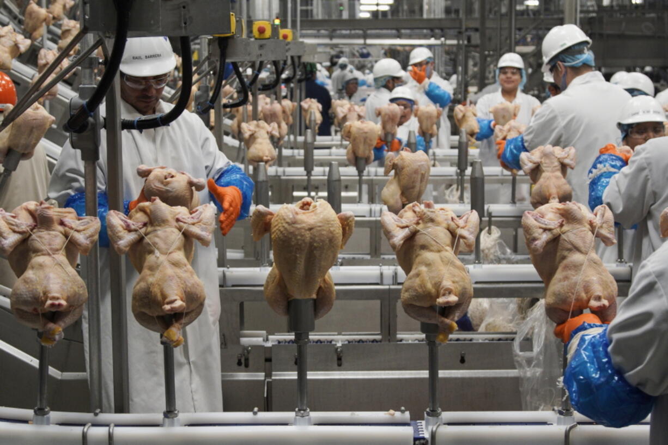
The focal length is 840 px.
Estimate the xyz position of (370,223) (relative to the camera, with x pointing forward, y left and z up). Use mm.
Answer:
(4082, -175, -3)

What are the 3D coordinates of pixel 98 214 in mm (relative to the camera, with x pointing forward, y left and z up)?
(2402, 670, 23)

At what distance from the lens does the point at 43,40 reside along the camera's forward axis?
766cm

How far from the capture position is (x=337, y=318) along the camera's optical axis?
17.3ft

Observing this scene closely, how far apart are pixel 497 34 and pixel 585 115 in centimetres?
919

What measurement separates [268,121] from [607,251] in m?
3.51

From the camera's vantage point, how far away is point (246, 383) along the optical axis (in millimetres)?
3125

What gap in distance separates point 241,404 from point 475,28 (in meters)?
12.2

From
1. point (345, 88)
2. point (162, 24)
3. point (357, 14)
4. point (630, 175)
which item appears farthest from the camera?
point (357, 14)

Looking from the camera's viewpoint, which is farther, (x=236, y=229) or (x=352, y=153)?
(x=236, y=229)

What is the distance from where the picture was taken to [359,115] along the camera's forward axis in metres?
7.40

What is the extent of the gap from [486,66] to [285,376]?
1053 cm

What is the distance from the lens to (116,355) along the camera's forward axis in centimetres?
204

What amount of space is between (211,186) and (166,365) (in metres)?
0.87

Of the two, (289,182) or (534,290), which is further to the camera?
(289,182)

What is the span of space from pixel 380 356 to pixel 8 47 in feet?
9.00

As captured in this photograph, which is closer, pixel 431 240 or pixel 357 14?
pixel 431 240

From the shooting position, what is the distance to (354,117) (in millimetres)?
7250

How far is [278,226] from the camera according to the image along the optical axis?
1.83 metres

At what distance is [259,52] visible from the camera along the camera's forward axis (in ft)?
12.5

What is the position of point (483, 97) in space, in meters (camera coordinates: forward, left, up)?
(6.86, -1.22, 1.02)

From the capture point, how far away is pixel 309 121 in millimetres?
8109

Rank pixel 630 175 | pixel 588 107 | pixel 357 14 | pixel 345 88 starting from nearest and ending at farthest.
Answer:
pixel 630 175, pixel 588 107, pixel 345 88, pixel 357 14
